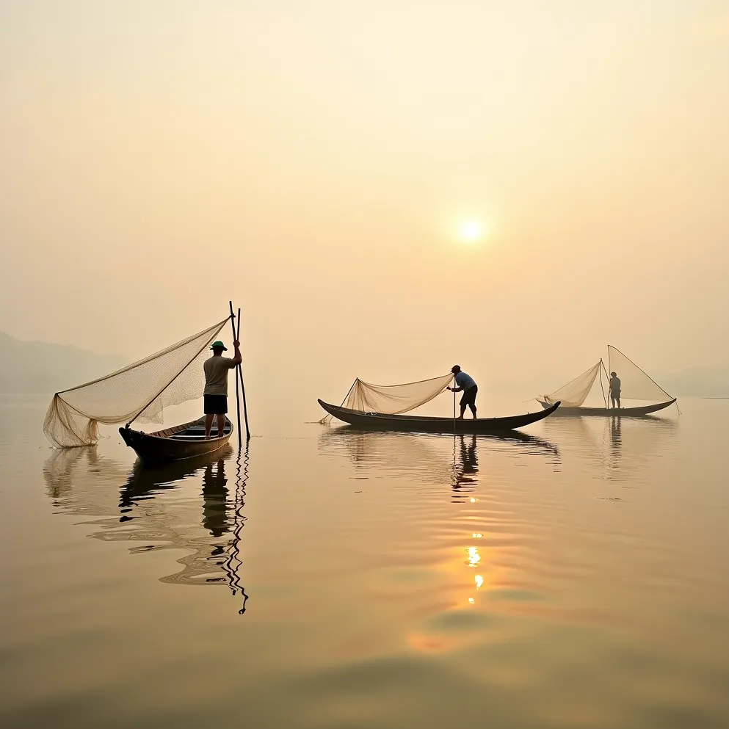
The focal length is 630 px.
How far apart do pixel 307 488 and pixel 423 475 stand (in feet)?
10.4

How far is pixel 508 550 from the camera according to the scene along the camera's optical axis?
322 inches

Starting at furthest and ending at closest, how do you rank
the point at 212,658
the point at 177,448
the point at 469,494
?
the point at 177,448 > the point at 469,494 > the point at 212,658

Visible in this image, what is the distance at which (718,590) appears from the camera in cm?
667

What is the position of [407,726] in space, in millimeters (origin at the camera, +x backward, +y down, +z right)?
(-3876, 2220, 261)

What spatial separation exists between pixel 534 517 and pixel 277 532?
416 cm

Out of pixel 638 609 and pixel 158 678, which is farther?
pixel 638 609

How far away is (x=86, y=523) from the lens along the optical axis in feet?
32.3

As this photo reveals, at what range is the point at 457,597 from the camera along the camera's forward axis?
6262 mm

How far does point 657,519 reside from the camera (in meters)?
10.3

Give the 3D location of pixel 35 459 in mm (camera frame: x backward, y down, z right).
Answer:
(-19221, 2892, -10012)

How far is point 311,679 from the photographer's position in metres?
4.46

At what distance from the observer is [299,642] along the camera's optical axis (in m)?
5.10

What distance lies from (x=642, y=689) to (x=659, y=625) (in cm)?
141

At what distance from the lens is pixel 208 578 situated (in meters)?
6.84

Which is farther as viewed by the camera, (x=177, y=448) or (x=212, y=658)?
(x=177, y=448)

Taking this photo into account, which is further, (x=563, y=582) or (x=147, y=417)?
(x=147, y=417)

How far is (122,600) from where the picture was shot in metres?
6.17

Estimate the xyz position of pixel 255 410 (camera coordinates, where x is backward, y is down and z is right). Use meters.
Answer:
(-61.71, 4.55, -10.61)

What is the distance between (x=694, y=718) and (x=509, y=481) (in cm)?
1031

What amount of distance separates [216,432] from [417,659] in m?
17.2

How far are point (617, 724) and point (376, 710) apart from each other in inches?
58.8

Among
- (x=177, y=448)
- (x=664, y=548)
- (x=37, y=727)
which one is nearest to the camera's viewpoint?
(x=37, y=727)
